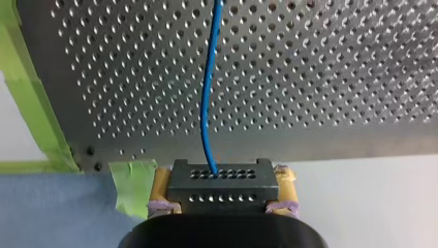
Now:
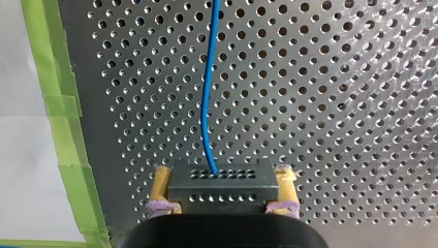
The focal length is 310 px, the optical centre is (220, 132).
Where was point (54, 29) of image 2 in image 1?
out of view
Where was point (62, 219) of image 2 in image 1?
[20, 138]
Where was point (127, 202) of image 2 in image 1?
[85, 117]
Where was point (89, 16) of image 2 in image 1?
out of view
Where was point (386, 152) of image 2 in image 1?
[333, 55]
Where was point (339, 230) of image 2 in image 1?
[289, 133]
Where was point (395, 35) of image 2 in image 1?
out of view
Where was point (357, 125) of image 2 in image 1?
[307, 28]
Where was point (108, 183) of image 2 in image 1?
[62, 99]
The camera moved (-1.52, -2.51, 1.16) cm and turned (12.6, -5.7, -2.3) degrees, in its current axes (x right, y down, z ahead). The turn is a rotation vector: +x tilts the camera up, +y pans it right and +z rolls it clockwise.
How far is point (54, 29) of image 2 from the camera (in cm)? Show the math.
Same point in image 1: out of view, so can't triangulate
Depth ≈ 31.2 cm
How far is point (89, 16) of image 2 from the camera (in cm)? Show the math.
Same point in image 1: out of view, so can't triangulate
Depth ≈ 30.3 cm
